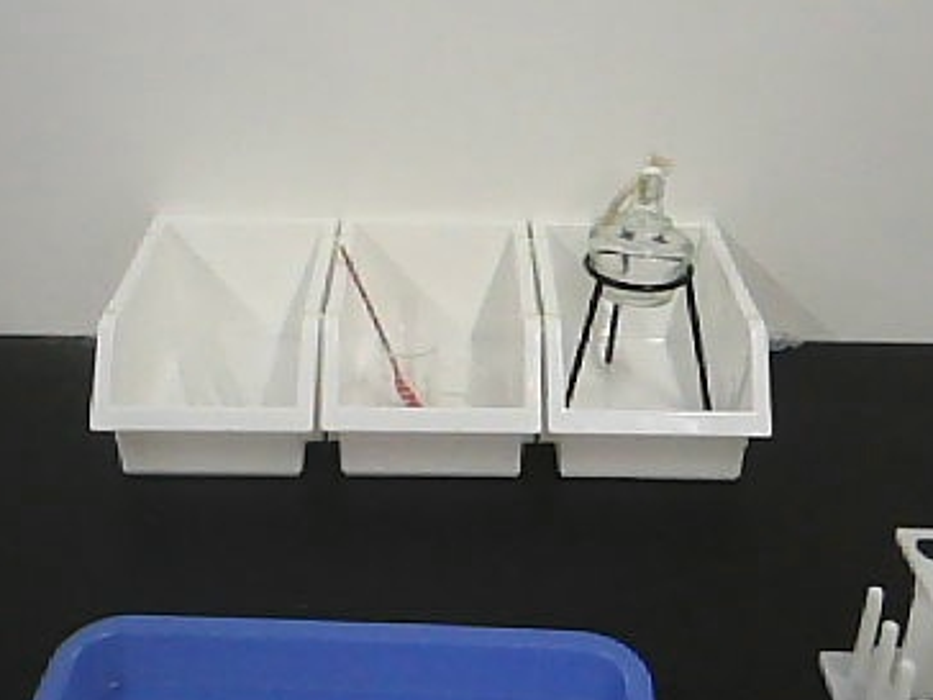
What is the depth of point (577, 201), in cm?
104.7
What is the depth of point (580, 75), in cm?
100.0
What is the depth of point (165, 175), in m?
1.041
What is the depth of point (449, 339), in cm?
108.3
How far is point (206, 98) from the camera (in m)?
1.012
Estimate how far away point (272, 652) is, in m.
0.724
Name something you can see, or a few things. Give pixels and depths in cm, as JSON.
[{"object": "glass alcohol lamp", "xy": [644, 265], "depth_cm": 94.1}, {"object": "black wire tripod stand", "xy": [598, 280], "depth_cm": 104.7}, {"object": "small glass beaker in bin", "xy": [411, 357], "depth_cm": 104.4}]
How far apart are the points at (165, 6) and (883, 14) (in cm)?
56.1
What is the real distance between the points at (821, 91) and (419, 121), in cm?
32.2
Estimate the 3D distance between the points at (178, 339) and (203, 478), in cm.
19.9
